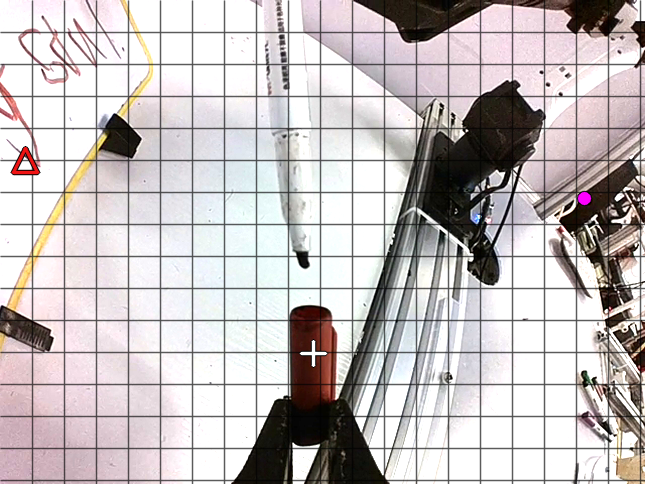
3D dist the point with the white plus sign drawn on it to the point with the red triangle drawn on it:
18.9 centimetres
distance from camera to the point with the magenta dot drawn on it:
112.1 centimetres
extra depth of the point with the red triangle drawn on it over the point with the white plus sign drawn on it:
6.0 centimetres
